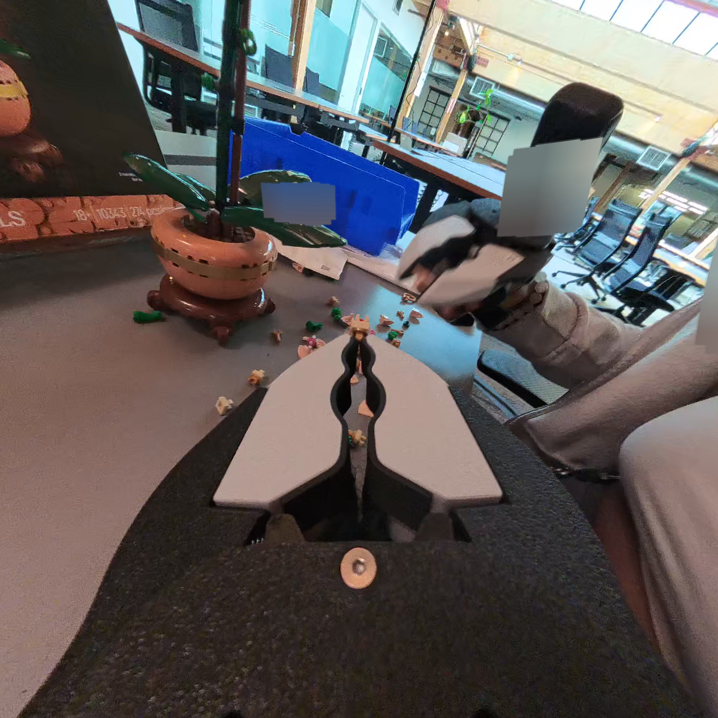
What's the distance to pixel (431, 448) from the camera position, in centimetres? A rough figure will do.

7 centimetres

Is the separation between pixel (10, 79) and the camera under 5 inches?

no

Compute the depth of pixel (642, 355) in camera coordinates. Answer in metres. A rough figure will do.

0.32 metres

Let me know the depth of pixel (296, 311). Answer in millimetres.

300 millimetres

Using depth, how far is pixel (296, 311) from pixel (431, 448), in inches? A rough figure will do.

10 inches

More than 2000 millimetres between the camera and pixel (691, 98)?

yes

